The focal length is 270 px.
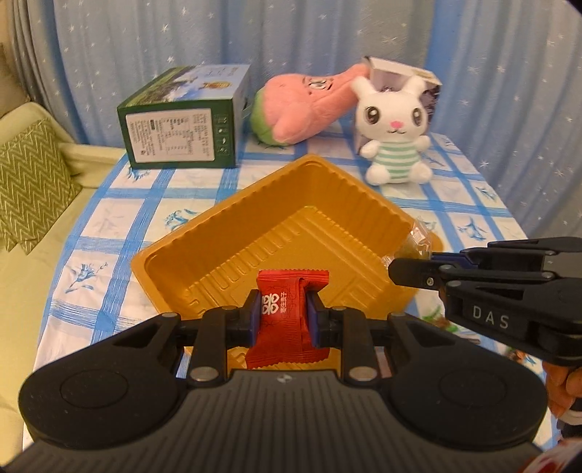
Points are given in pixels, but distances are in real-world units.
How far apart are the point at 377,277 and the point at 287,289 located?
212mm

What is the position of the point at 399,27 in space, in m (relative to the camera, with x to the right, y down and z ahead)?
(0.258, -0.455, 0.439)

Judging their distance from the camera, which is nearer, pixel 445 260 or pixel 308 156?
pixel 445 260

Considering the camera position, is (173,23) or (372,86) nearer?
(372,86)

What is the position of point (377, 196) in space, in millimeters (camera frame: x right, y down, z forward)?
(114, -42, 318)

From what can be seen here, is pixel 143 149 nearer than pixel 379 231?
No

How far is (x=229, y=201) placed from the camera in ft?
0.972

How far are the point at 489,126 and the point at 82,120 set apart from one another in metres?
1.510

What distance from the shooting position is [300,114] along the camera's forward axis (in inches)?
16.86

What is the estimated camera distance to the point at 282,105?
0.437 m

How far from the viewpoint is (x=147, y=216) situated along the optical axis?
0.364m

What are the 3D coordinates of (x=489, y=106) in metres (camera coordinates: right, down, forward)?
(0.554, -0.335, 0.517)

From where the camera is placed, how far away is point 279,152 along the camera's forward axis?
49.8cm

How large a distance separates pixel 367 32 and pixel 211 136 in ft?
1.438

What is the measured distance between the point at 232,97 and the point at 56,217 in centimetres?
91.7

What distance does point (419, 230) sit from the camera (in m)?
0.173

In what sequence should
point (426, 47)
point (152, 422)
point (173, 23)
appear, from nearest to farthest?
1. point (152, 422)
2. point (426, 47)
3. point (173, 23)

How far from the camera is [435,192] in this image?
443 mm

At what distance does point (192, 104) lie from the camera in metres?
0.364

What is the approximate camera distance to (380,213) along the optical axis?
31.6cm

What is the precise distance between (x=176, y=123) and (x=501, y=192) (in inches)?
35.57

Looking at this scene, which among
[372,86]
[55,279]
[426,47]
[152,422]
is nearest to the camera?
[152,422]

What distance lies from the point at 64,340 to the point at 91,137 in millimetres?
1076
